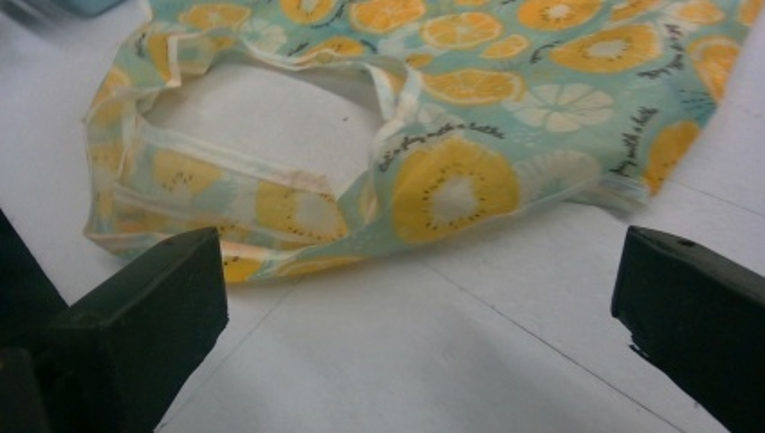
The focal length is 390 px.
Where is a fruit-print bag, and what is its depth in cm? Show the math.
Pixel: (551, 96)
Edge pixels: (89, 140), (691, 140)
Span in pixels = 691 - 89 = 602 px
Real span ≈ 27.6 cm
Depth = focal length * real span / span in pixels = 390 * 27.6 / 602 = 17.9 cm
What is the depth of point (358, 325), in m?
0.15
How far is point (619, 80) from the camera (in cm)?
16.7
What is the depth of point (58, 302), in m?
0.17
